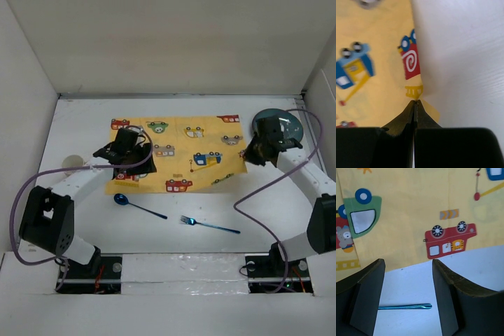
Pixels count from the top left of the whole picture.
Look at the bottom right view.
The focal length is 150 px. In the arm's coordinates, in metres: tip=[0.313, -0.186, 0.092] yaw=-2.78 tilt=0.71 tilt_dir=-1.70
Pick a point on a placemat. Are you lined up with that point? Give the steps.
Placemat: at (404, 208)
Spot straight below the gripper: (389, 243)
Offset right in the picture ~ 0.024 m
Offset up in the picture ~ 0.049 m
Picture right, in the arm's axes = (cos(yaw), sin(yaw)) = (cos(-2.78), sin(-2.78)) = (-0.935, -0.354)
Picture up, in the arm's axes = (-sin(yaw), cos(yaw)) = (0.354, -0.935)
Move = offset right * picture right + offset up * picture up = 0.024 * (-0.935, -0.354) + 0.049 * (0.354, -0.935) = (-0.005, -0.054) m
Target = tip + move = (0.313, -0.186) + (-0.005, -0.054) = (0.308, -0.240) m
Length of the move = sqrt((-0.005)**2 + (-0.054)**2) = 0.054 m
Lined up (within 0.02 m)? 0.054 >= 0.02, so no
